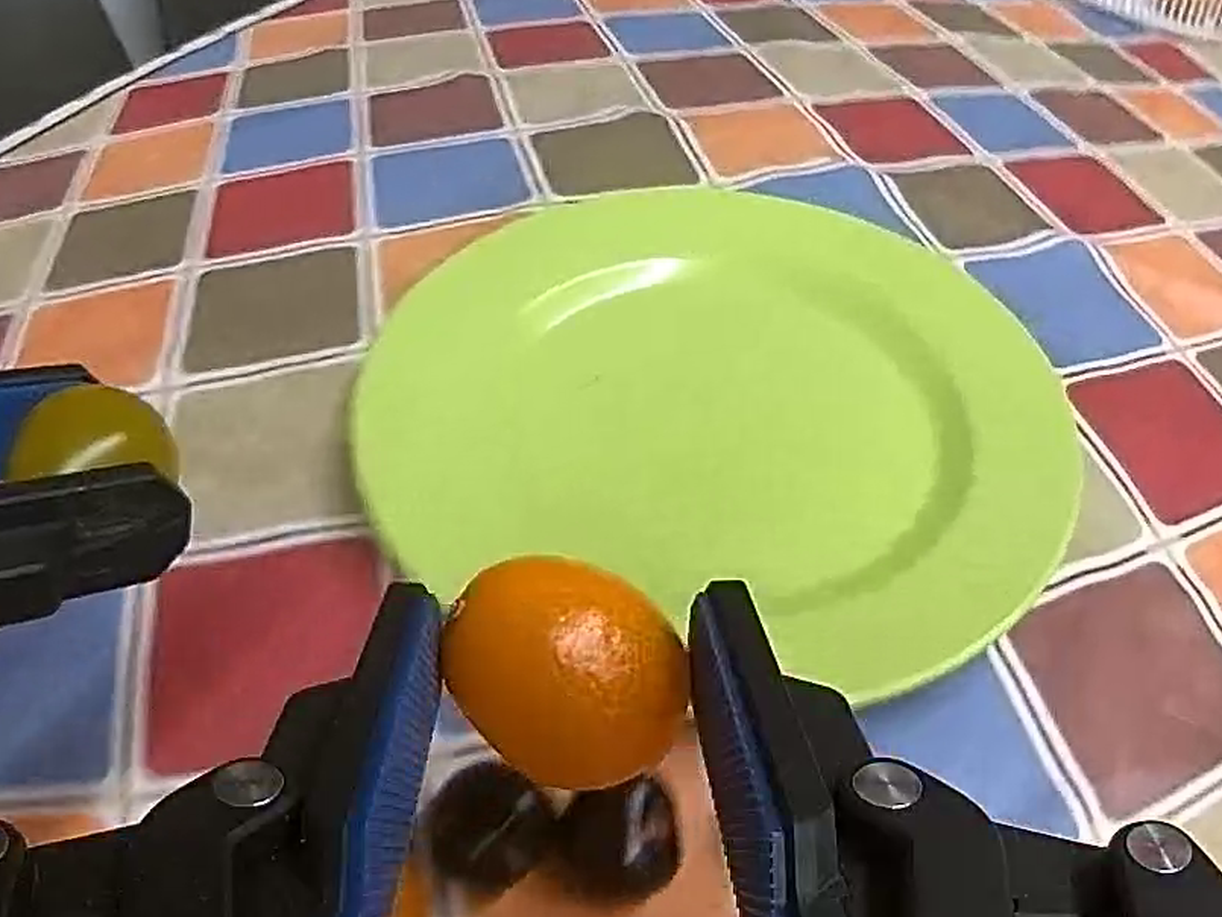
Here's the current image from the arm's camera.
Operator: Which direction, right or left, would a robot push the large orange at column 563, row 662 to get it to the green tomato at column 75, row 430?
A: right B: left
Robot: B: left
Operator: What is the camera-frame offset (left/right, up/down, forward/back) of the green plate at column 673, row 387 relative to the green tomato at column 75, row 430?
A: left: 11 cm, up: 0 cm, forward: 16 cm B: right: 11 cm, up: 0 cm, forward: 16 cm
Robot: B: right: 11 cm, up: 0 cm, forward: 16 cm
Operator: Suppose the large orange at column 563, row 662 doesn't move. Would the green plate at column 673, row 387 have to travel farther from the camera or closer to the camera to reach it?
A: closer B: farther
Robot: A: closer
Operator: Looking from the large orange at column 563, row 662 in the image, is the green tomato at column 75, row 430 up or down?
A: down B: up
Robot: B: up
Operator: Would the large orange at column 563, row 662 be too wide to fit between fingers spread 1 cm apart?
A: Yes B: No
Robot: A: Yes
